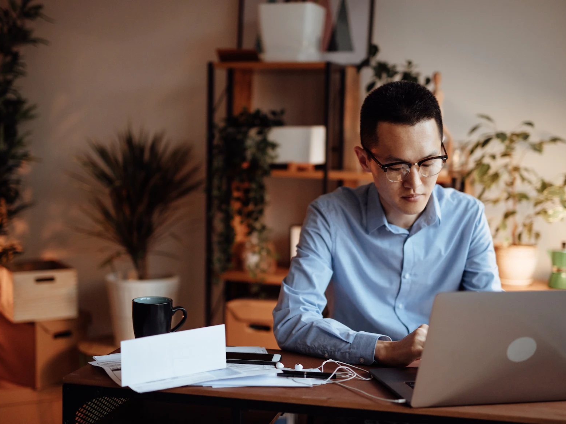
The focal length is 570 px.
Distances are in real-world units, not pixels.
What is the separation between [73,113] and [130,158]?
2.53 feet

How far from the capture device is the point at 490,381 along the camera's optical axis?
1.01 m

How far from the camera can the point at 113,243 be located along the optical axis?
3.57 meters

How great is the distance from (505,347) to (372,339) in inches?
13.4

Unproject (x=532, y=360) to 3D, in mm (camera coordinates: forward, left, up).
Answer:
(1014, -450, -269)

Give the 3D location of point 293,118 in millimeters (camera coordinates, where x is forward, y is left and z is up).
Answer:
(3185, -56, 524)

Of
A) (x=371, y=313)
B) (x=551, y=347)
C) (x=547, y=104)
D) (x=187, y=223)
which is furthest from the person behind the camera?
(x=187, y=223)

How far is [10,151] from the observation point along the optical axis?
322 cm

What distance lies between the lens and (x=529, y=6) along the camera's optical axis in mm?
2756

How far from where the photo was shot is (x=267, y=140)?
2812 millimetres

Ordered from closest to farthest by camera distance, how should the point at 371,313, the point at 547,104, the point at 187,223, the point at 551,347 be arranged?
the point at 551,347, the point at 371,313, the point at 547,104, the point at 187,223

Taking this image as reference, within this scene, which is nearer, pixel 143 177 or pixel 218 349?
pixel 218 349

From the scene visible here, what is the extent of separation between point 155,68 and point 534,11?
6.88 feet

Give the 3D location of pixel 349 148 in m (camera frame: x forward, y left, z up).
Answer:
(3.00, -0.35, 0.34)

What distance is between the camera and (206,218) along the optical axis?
317 cm

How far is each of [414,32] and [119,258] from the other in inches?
86.3

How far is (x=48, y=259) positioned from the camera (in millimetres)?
3518

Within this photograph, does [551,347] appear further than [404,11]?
No

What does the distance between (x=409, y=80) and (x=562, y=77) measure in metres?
0.77

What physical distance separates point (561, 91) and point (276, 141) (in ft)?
4.63

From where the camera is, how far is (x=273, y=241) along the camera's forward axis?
3253 millimetres

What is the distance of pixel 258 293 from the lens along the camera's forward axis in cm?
297
